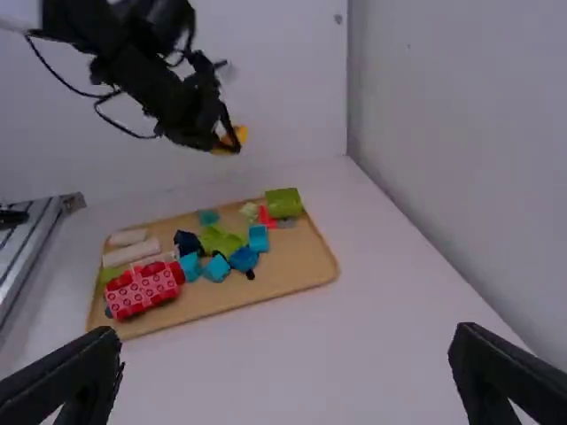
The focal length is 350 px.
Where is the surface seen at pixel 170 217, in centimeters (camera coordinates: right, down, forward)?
(-23.2, 0.1, 70.8)

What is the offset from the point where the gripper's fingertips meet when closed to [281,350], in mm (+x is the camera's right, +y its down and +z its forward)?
(-5, 136, 349)

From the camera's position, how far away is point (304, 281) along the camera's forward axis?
21.06 inches

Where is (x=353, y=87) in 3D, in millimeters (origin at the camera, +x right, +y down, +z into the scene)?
(161, -300, 803)

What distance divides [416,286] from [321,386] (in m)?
0.210

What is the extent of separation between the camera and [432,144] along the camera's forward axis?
1.841ft

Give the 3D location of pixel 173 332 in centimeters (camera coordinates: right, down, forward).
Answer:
(-15.5, 16.1, 48.0)

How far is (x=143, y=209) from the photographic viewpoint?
751 mm

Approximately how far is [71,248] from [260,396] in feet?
1.579

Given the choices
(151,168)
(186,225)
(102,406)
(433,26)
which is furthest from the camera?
(151,168)

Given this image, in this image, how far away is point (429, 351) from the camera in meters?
0.425

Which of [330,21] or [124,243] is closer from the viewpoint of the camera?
[124,243]

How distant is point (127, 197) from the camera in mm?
796

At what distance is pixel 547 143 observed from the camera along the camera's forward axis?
36.8cm

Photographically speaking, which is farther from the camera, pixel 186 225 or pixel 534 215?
pixel 186 225

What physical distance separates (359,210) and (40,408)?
25.41 inches

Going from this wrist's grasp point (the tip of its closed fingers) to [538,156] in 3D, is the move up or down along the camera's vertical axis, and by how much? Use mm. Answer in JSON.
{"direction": "up", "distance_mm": 102}

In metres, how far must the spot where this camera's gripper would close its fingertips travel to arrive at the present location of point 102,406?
0.049

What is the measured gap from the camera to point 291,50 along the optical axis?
70.9 cm

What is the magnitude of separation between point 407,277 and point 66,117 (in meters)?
0.696

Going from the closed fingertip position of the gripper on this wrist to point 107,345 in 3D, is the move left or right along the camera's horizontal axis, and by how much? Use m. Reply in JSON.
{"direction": "left", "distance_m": 0.046}

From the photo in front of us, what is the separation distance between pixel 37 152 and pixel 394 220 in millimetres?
720

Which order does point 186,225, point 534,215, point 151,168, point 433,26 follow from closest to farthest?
point 534,215 < point 433,26 < point 186,225 < point 151,168

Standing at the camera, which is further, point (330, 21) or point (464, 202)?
point (330, 21)

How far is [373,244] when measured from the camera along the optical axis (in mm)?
594

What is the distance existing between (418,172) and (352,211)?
5.55 inches

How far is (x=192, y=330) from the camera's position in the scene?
480mm
